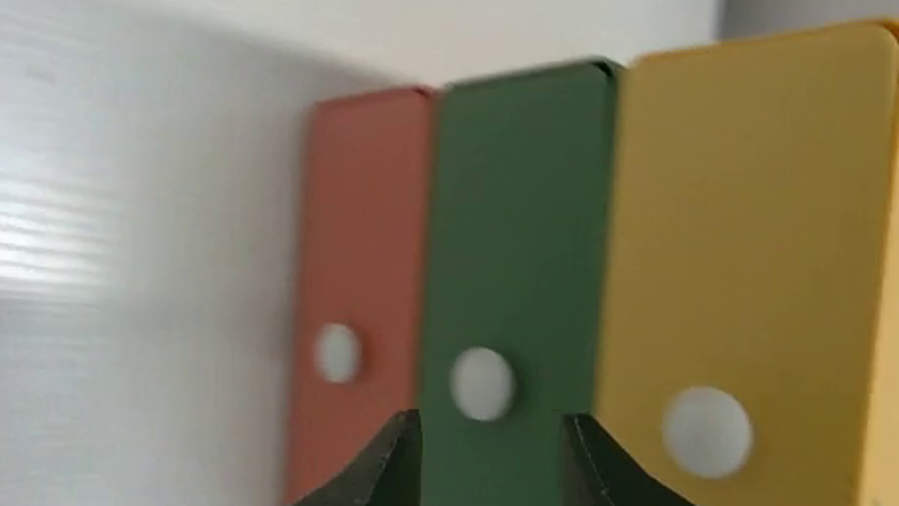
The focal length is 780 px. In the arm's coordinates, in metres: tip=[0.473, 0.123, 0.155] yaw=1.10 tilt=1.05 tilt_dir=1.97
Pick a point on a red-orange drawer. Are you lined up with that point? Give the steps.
Red-orange drawer: pixel (366, 159)
Where the gripper would land if lowered straight down: (112, 338)
Error right in the image ≈ 0.071 m
Error up in the image ≈ 0.060 m
Image right, in the arm's axes = (cos(yaw), sin(yaw)) = (cos(1.10), sin(1.10)) = (0.454, 0.891)
Image up, in the arm's axes = (-sin(yaw), cos(yaw)) = (-0.891, 0.454)
Move = error right · image right + error up · image up = 0.071 · (0.454, 0.891) + 0.060 · (-0.891, 0.454) = (-0.021, 0.091) m
Target = tip + move = (0.473, 0.123) + (-0.021, 0.091) = (0.452, 0.214) m
Length of the move = √((-0.021)² + 0.091²) = 0.093 m
Lined up (within 0.02 m)? 0.093 ≥ 0.02, so no
